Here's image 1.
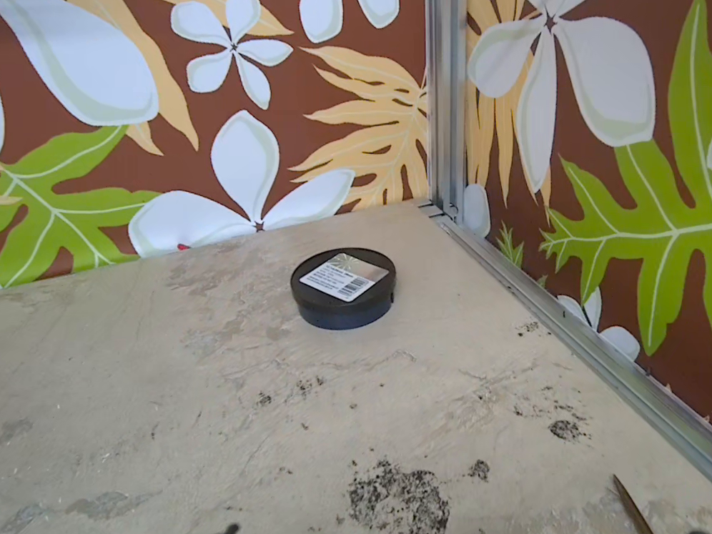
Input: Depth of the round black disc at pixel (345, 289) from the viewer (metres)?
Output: 0.380 m.
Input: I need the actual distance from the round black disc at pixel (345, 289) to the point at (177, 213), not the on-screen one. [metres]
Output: 0.237 m.
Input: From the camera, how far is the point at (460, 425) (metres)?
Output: 0.284 m.
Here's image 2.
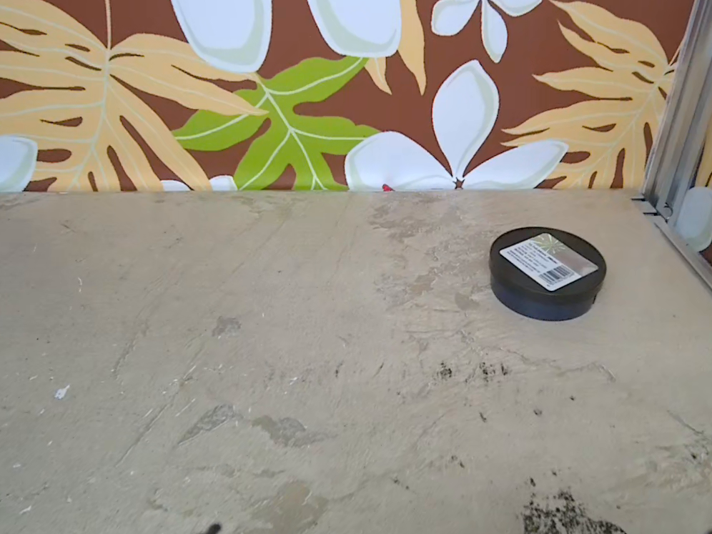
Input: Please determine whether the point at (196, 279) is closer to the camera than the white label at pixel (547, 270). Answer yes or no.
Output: No.
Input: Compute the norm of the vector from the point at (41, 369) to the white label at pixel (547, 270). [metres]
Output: 0.307 m.
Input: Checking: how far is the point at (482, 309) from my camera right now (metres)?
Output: 0.320 m.
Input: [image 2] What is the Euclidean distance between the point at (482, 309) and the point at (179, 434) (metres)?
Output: 0.189 m.
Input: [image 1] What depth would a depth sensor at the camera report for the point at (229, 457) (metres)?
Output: 0.291 m.
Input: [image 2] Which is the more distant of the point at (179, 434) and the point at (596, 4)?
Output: The point at (596, 4).
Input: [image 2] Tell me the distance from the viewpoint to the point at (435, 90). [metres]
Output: 0.459 m.
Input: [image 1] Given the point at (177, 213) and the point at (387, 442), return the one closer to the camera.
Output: The point at (387, 442).
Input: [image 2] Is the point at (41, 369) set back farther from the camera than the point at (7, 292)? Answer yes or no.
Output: No.
